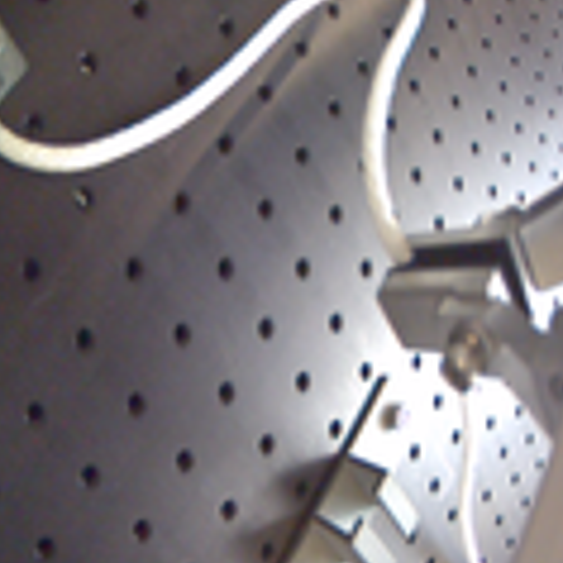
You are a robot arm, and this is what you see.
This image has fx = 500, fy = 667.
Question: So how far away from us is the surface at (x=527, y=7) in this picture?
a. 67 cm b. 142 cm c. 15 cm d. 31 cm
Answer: d

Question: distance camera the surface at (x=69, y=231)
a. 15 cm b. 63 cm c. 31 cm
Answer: a

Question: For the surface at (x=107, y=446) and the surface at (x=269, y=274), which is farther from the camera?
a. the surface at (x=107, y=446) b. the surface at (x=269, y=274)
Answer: b

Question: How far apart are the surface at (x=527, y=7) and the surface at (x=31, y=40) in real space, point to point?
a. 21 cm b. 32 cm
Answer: b

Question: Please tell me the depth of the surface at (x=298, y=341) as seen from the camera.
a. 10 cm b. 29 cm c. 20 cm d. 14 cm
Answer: c

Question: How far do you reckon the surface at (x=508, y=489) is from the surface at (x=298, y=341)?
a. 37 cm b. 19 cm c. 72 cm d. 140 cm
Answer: b

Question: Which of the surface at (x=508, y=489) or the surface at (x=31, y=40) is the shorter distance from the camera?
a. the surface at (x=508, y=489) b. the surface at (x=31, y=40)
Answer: b

